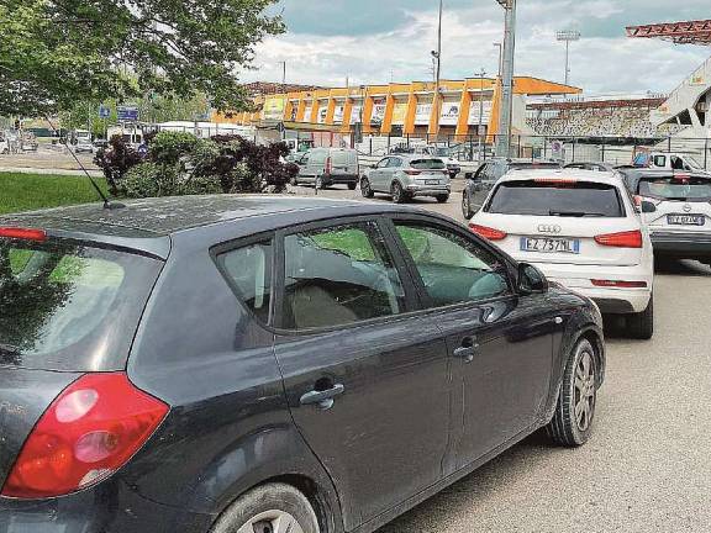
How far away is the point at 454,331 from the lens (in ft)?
12.6

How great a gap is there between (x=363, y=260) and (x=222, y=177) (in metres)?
11.3

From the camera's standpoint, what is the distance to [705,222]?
12577 mm

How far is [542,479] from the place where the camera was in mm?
4631

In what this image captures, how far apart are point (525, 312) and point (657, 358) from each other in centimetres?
359

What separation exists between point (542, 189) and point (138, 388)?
250 inches

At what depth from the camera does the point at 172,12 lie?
62.3 feet

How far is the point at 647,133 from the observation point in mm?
71169

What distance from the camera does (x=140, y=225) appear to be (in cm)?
309

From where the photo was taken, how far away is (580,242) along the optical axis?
26.1 feet

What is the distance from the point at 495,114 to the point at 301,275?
226 feet

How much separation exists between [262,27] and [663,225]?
1117 centimetres

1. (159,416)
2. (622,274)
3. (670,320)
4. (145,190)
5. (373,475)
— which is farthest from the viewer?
(145,190)

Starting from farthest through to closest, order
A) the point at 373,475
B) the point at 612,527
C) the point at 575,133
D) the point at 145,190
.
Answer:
the point at 575,133 → the point at 145,190 → the point at 612,527 → the point at 373,475

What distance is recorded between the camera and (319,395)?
9.83ft

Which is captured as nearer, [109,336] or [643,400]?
[109,336]

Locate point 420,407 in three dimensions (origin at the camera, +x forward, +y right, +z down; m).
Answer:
(3.54, 0.27, 0.59)

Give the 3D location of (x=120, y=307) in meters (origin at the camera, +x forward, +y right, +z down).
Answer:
(2.68, -0.73, 0.13)

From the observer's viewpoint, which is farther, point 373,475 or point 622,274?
point 622,274

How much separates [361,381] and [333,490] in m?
0.41

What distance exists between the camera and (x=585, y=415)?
5.24 metres

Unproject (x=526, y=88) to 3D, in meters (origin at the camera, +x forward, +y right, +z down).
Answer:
(74.81, 15.06, -15.71)

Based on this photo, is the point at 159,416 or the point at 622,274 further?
the point at 622,274
